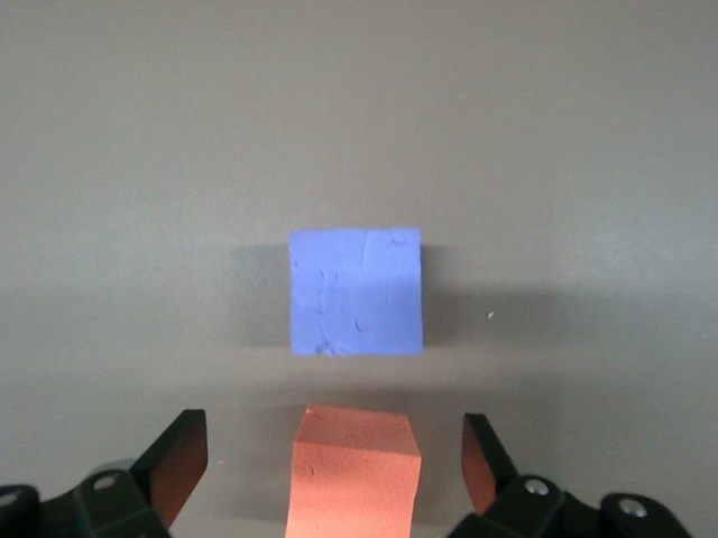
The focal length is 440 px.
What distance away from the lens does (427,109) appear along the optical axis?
10.31 inches

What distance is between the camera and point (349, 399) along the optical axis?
259mm

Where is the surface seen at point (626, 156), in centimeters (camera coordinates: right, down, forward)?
(15.9, -7.1, 26.0)

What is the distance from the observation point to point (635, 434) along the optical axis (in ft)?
0.841

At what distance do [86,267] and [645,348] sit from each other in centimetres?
34.0

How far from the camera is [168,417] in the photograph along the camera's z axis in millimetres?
259

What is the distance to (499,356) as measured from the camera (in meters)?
0.259

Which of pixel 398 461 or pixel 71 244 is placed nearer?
pixel 398 461

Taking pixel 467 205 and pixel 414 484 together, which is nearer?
pixel 414 484

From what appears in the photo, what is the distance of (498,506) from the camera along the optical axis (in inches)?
3.83

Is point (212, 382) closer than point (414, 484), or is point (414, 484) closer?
point (414, 484)

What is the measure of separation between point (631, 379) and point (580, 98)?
17.2 cm

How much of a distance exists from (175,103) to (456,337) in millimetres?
221

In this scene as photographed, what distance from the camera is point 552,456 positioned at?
25.6 cm

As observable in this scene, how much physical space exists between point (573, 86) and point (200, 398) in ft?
0.963

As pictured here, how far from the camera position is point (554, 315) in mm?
259

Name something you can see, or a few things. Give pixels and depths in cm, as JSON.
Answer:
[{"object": "orange block", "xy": [352, 476], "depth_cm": 19.8}, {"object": "purple cube", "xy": [357, 291], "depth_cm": 20.4}]

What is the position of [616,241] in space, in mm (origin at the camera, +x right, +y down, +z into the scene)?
(153, -19, 260)
